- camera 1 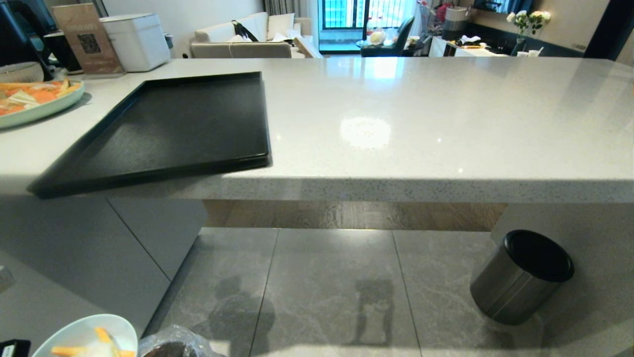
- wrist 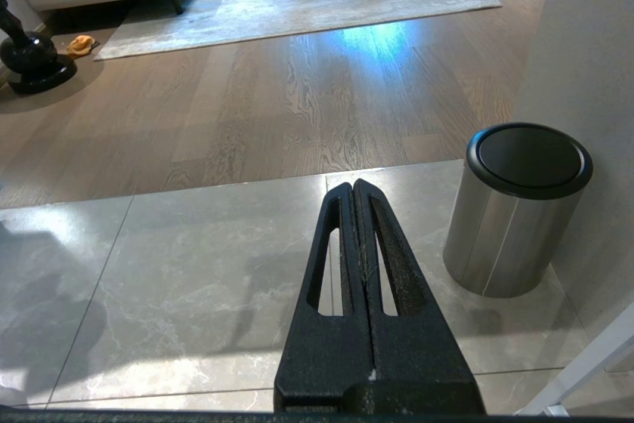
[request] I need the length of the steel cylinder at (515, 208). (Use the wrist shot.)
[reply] ~14.1 in
